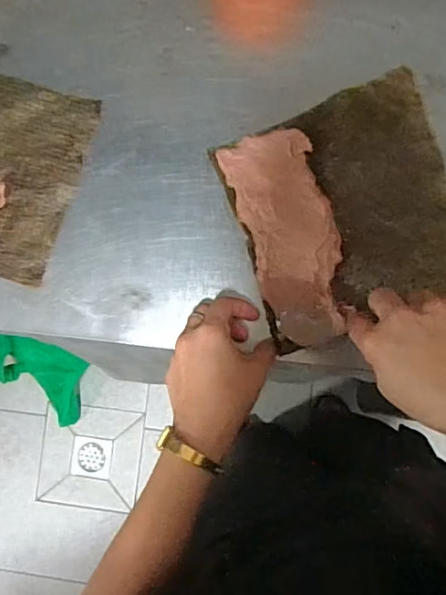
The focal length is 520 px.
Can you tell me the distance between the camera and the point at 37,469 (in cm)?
124.7

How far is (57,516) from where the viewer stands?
124.4 centimetres

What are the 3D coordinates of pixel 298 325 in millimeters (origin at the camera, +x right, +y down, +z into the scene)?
(64, 25, 457)

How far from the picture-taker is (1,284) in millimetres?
478

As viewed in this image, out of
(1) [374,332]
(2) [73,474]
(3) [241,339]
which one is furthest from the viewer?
(2) [73,474]

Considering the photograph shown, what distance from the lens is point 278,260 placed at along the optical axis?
1.530 ft

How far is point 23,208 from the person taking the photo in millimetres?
483

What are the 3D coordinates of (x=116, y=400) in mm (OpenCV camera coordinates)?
(-272, 262, 1287)

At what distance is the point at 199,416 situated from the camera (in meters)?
0.38

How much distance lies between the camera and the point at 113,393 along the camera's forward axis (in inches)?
50.64

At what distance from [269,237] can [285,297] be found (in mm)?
55

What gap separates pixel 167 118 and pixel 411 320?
0.30m

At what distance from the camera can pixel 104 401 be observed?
128.2 centimetres

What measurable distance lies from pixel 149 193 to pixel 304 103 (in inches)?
6.45

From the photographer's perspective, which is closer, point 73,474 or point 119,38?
point 119,38

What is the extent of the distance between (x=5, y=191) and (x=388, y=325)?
0.36 metres

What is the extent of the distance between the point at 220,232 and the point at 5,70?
0.26 m

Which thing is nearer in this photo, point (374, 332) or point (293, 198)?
point (374, 332)

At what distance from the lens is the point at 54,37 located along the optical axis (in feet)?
1.68

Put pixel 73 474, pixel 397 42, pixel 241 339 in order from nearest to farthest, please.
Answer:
pixel 241 339 → pixel 397 42 → pixel 73 474

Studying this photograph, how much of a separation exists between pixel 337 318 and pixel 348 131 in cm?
16.3

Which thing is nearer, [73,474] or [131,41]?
[131,41]

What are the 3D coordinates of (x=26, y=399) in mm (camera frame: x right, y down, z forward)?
(-497, 258, 1262)
